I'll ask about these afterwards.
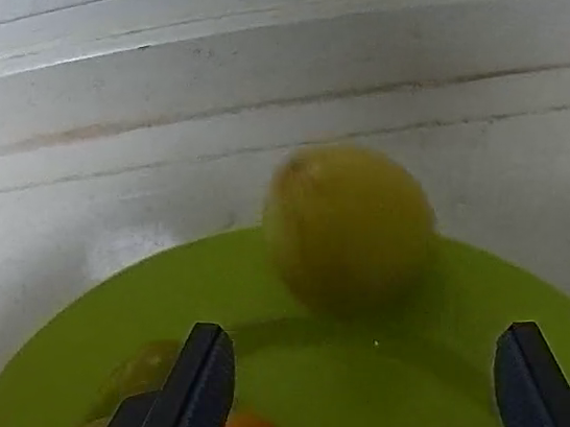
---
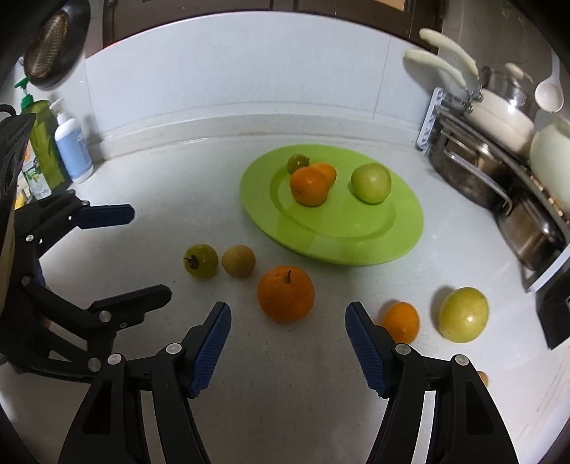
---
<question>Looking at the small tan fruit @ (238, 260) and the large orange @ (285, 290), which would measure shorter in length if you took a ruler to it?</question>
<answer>the small tan fruit</answer>
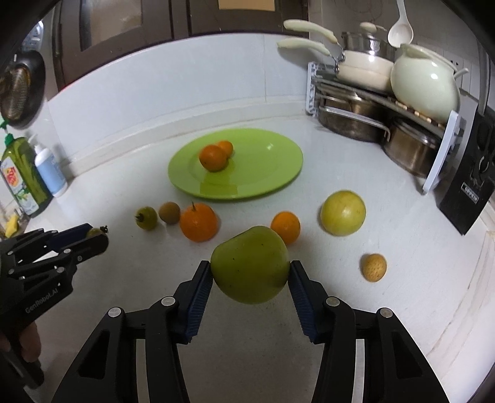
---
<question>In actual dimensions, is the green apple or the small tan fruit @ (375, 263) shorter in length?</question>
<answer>the small tan fruit</answer>
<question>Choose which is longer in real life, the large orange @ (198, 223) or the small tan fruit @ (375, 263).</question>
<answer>the large orange</answer>
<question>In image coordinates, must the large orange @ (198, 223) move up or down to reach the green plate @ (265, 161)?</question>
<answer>up</answer>
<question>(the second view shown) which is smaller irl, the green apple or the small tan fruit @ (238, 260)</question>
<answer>the small tan fruit</answer>
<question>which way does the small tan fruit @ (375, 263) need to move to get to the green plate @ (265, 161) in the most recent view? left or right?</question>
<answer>left</answer>
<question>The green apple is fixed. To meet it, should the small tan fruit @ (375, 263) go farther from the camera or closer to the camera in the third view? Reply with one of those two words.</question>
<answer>closer</answer>
